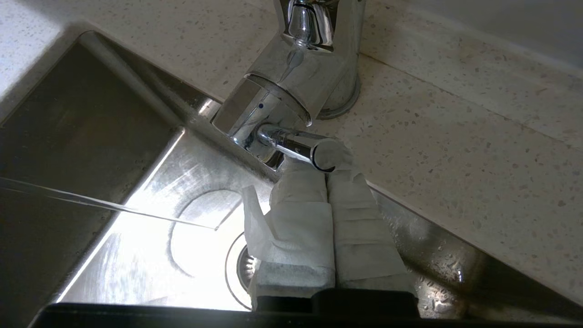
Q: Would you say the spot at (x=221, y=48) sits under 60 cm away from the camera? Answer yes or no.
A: Yes.
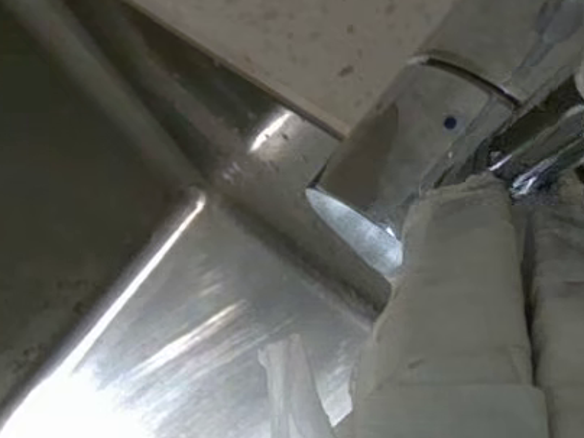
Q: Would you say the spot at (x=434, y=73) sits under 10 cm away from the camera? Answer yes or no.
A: No.
